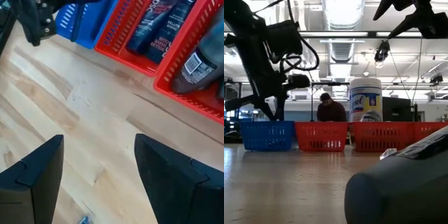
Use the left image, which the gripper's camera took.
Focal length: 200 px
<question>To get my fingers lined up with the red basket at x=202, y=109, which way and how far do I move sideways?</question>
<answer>12.1 centimeters right</answer>
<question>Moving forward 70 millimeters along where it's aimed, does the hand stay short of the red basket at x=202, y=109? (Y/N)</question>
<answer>Y</answer>
